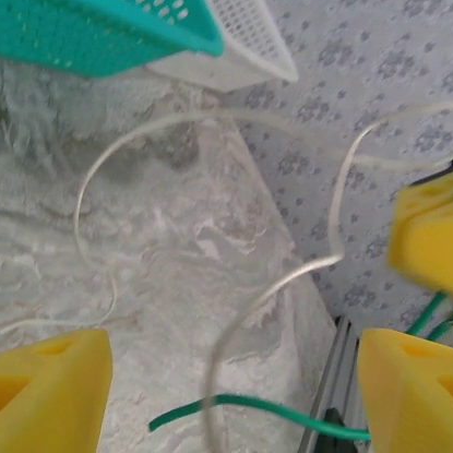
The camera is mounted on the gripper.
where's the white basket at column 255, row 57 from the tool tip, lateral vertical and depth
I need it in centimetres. The move that takes the tool tip to the white basket at column 255, row 57, in its own frame, is 2.3 centimetres right, 0.7 centimetres up and 38.6 centimetres forward.
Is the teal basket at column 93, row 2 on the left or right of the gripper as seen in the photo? To reach the teal basket at column 93, row 2, the hand has to go left.
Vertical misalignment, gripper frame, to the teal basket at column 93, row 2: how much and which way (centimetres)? In the wrist camera image, the vertical offset of the teal basket at column 93, row 2 from the gripper's pointing line is 6.5 centimetres up.
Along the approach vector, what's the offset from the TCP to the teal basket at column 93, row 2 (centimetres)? Projected onto the approach axis, the distance from the fingertips to the teal basket at column 93, row 2 comes to 15.7 centimetres.
